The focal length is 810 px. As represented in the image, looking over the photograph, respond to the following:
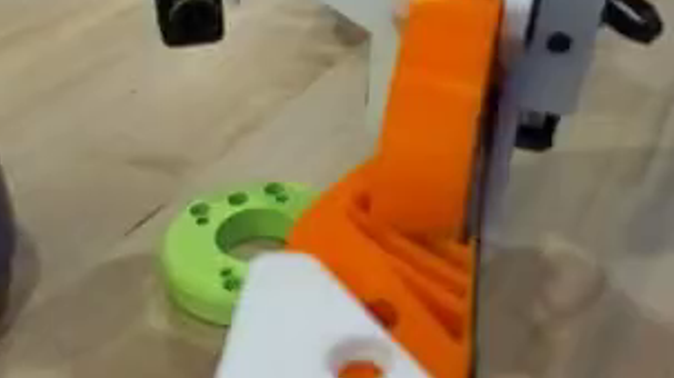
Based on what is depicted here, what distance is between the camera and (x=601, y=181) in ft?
1.502

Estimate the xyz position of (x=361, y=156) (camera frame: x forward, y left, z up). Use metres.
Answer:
(0.485, -0.016, 0.019)

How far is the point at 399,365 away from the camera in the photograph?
0.424 ft

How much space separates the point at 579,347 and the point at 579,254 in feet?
0.207

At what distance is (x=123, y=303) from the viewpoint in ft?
1.316

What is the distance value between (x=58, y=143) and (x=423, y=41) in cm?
38.9

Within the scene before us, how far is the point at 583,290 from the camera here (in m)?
0.390

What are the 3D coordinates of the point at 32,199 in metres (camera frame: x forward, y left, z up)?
(0.468, 0.162, -0.005)

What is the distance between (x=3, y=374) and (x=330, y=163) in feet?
0.653

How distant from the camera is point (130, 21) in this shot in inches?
24.93

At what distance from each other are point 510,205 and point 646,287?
8.9cm

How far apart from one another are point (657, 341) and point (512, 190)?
0.412 feet

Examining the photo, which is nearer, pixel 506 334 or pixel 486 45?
pixel 486 45

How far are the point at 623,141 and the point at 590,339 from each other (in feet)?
0.554

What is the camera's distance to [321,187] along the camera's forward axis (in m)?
0.463

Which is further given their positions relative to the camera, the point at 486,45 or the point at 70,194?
the point at 70,194

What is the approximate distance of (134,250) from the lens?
43.1cm

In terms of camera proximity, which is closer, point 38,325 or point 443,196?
point 443,196

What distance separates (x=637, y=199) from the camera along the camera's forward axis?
0.444 m

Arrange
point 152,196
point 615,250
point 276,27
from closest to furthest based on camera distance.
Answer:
point 615,250
point 152,196
point 276,27

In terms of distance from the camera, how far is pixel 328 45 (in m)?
0.597

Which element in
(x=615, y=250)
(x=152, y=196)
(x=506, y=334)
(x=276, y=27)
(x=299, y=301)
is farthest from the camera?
(x=276, y=27)

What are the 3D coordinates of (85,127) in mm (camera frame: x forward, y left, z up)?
(522, 151, 38)
